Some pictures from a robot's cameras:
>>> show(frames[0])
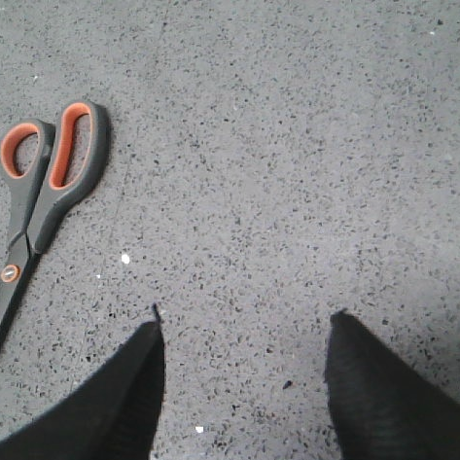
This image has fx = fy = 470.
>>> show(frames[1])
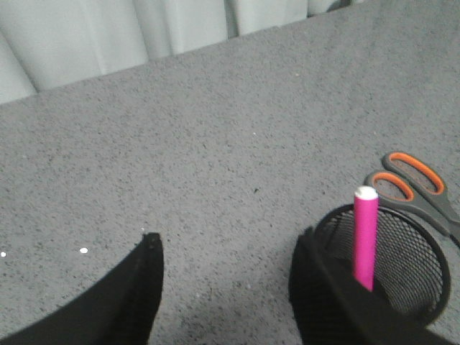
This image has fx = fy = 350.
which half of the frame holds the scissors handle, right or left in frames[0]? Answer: Left.
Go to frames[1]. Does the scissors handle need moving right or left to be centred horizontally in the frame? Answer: Left.
